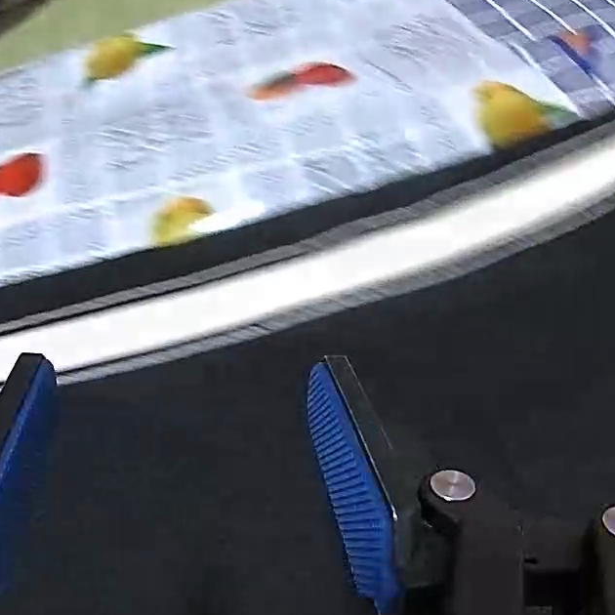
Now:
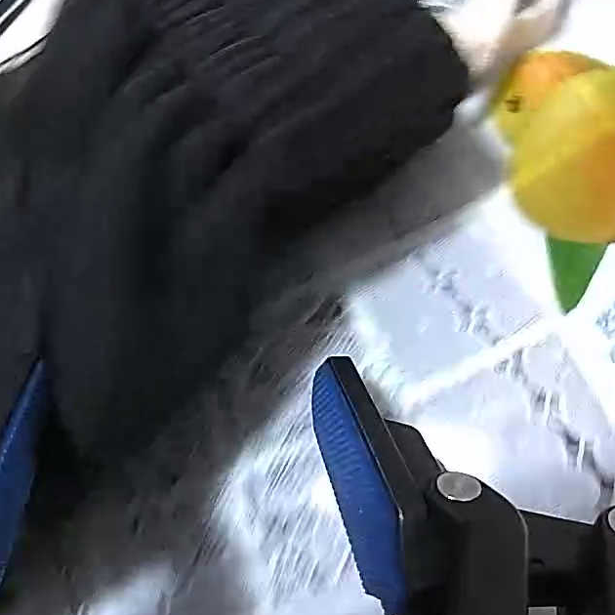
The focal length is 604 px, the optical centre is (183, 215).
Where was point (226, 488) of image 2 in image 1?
hidden
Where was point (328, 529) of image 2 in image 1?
out of view
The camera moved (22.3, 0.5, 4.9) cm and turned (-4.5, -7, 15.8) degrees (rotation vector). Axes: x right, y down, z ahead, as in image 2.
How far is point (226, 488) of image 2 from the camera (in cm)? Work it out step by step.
In image 1: hidden, so can't triangulate
Estimated depth ≈ 13.1 cm
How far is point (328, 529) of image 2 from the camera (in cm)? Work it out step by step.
In image 1: out of view, so can't triangulate
Estimated depth ≈ 11.3 cm
